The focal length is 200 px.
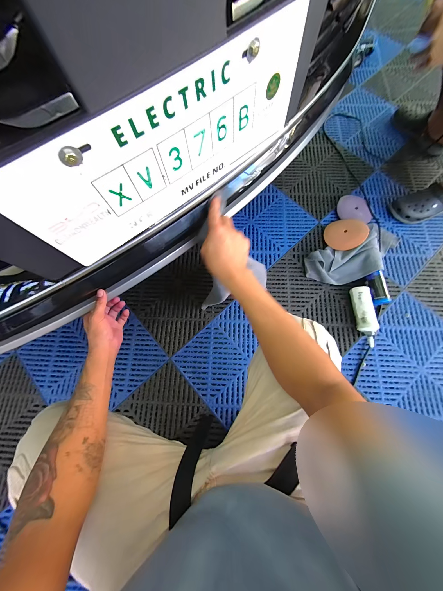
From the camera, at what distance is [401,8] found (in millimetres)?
1130

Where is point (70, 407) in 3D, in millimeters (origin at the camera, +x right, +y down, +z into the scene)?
(-246, 182, 328)

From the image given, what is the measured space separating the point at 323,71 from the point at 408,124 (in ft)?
2.504

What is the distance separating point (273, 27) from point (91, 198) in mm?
270

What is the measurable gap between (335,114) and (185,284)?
3.833 feet

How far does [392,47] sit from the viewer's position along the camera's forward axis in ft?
3.934

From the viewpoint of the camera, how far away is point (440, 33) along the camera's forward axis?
0.422 metres

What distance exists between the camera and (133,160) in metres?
0.221

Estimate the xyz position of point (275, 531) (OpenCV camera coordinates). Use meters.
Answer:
(0.053, 0.231, 0.197)

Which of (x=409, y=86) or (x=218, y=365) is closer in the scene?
(x=218, y=365)

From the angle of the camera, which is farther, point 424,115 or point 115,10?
point 424,115

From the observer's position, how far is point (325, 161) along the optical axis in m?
0.934

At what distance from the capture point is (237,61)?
0.216 meters

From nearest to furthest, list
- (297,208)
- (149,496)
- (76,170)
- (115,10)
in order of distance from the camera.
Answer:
1. (115,10)
2. (76,170)
3. (149,496)
4. (297,208)

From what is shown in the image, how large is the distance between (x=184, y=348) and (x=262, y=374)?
39.6 cm

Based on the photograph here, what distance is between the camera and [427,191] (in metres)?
0.787

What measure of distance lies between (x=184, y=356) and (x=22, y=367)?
1.951 ft

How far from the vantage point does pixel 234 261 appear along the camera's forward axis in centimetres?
34.3

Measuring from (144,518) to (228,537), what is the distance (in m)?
0.183

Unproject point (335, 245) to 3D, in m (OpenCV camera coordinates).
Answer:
(0.444, -0.193, 0.782)

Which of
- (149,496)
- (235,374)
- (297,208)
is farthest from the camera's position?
(297,208)

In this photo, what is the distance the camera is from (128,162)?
21.9 centimetres

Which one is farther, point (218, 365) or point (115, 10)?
point (218, 365)
